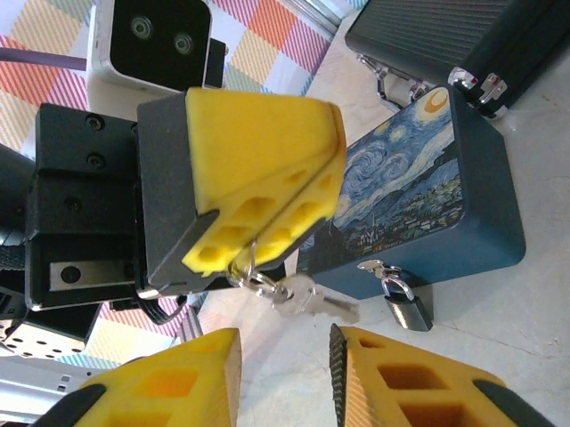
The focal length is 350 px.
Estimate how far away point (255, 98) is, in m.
0.089
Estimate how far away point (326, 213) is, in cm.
11.4
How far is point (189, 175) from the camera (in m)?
0.089
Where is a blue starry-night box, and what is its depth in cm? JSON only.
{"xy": [428, 206], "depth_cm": 22.8}
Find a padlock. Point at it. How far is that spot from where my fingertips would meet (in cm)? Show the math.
Where the fingertips would meet: at (286, 346), depth ≈ 9.3 cm
Padlock: at (406, 307), depth ≈ 27.0 cm
Forward = object depth − fingertip depth = 27.0 − 9.3 = 17.7 cm
Right of the fingertips ≈ 9.6 cm
Down from the fingertips ≈ 3.7 cm
Total distance = √(forward² + right² + down²) = √(17.7² + 9.6² + 3.7²) = 20.5 cm
